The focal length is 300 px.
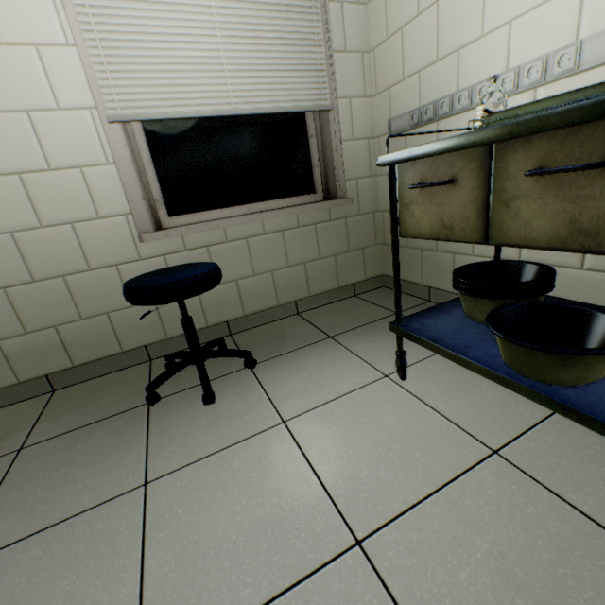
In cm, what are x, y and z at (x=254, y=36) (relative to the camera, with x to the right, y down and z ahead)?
(-26, -145, 164)

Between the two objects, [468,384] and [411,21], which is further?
[411,21]

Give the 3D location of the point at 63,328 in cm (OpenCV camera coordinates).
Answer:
(-130, 14, 165)

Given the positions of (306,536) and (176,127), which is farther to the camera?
(176,127)

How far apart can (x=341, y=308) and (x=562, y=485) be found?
1.51m

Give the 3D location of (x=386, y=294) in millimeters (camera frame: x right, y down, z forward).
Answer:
(641, -62, 2318)

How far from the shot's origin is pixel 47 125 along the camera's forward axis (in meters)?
1.42

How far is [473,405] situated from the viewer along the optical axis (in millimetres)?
1115

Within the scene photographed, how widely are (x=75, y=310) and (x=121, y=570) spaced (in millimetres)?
1335

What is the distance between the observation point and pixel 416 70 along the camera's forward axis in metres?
1.70

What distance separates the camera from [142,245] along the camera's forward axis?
1703 mm

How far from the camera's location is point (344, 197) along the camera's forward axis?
2.13 meters

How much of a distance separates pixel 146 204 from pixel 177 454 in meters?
1.28

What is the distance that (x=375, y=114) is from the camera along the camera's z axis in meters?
2.07

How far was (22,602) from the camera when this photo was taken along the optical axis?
0.73m

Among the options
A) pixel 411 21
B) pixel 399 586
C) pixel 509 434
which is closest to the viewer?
pixel 399 586

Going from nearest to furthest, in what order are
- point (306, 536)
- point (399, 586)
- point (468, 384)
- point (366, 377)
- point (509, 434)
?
1. point (399, 586)
2. point (306, 536)
3. point (509, 434)
4. point (468, 384)
5. point (366, 377)

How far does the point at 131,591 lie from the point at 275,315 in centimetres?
155

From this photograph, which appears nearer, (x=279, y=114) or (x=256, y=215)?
(x=256, y=215)

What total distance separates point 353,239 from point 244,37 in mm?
1345

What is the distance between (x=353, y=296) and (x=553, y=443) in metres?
1.58

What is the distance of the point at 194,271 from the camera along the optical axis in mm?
1304

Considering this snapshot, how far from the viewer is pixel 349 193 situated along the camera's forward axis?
2.16 metres
